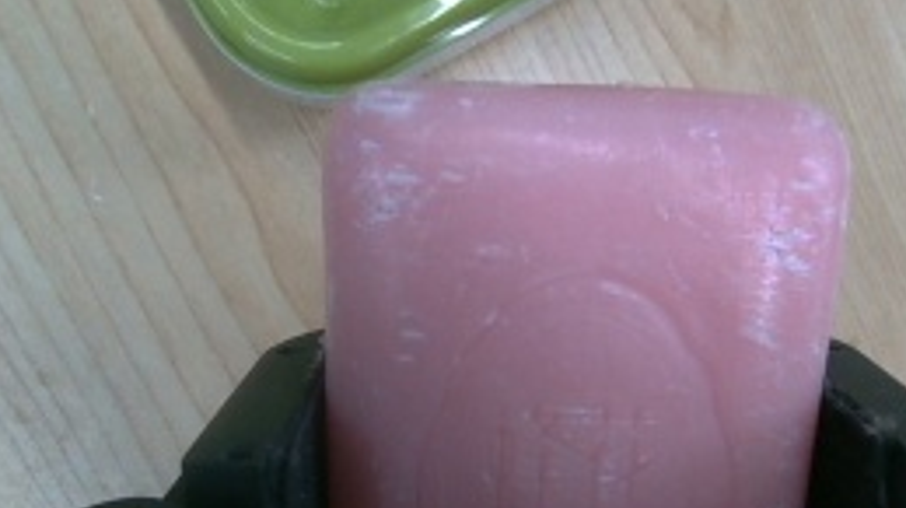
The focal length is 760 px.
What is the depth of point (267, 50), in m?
0.123
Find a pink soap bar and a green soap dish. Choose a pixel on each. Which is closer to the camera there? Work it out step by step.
Pink soap bar: at (585, 232), depth ≈ 6.9 cm
Green soap dish: at (327, 12), depth ≈ 12.7 cm
Depths: 6.9 < 12.7
Closer: pink soap bar
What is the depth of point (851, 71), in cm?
17.5
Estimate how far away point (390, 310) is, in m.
0.072
